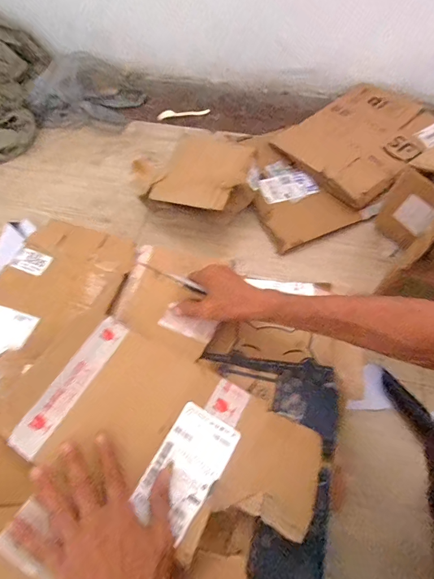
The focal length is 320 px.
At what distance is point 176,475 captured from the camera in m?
0.36

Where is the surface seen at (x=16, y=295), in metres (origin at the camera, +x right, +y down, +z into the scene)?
(-0.305, 0.009, 0.492)

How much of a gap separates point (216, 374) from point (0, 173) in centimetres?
80.7

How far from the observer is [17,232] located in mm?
712

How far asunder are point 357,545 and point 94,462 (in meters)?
0.40

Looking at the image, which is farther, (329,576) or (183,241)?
(183,241)

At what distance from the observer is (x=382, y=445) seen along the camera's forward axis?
1.740 ft

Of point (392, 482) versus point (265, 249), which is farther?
point (265, 249)

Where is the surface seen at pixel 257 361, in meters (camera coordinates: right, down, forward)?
(0.057, 0.101, 0.456)

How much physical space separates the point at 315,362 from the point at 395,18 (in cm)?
86.7

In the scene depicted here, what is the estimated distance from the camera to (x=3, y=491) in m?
0.38

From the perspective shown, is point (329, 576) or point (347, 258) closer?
point (329, 576)

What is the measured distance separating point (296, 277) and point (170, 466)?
0.43 meters

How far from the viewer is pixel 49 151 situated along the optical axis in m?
0.88

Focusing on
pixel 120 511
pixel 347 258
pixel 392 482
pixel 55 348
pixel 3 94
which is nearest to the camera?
pixel 120 511

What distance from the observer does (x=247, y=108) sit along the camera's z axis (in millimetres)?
1029

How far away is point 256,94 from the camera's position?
0.99 meters

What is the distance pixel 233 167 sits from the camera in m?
0.66

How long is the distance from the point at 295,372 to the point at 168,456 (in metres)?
0.19

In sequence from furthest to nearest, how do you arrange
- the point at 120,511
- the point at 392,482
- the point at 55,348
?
the point at 392,482 → the point at 55,348 → the point at 120,511

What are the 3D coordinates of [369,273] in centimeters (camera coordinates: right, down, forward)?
(31.5, -3.2, 66.8)

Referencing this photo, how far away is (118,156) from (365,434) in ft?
2.81

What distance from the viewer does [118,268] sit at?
549mm
